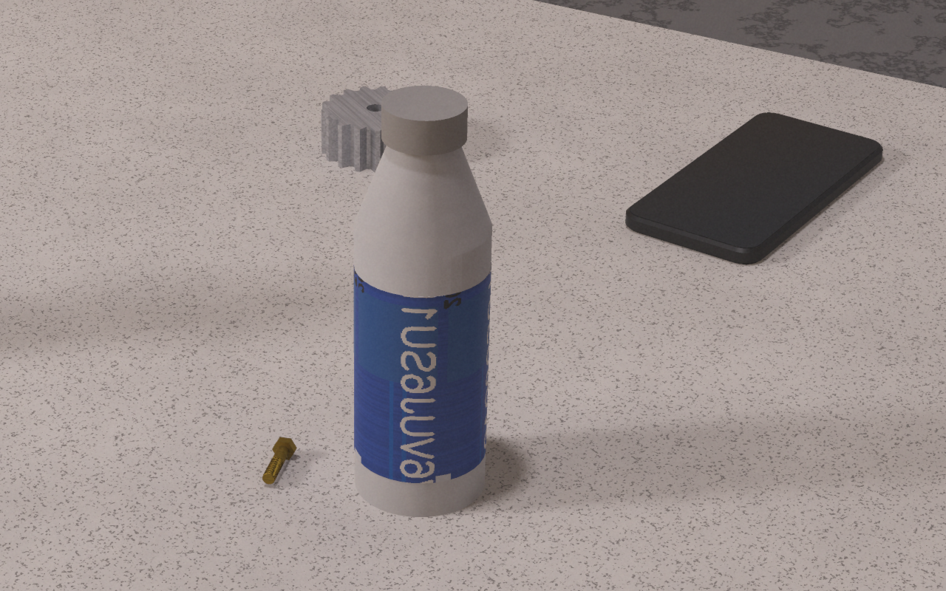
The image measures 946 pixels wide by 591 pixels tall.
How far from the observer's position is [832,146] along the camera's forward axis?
3.672 ft

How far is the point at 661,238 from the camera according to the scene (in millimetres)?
1044

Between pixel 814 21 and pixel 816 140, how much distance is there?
7.021ft

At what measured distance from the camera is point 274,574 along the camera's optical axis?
0.81m

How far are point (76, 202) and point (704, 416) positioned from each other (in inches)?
12.97

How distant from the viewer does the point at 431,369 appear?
817 mm

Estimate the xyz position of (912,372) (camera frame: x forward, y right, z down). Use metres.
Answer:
(0.947, 0.181, 0.032)

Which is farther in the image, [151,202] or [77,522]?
[151,202]

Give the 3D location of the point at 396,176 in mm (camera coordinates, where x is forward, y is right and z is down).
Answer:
(793, -26, -41)

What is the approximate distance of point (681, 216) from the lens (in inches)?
41.30

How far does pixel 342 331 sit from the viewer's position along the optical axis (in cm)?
96.7

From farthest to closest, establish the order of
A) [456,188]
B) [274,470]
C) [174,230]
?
[174,230] > [274,470] > [456,188]

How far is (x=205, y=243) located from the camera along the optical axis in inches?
40.69

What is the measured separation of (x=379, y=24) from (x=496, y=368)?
37.5 centimetres

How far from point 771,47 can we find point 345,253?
2180mm

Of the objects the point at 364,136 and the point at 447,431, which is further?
the point at 364,136

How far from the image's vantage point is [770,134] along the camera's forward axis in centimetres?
113.0
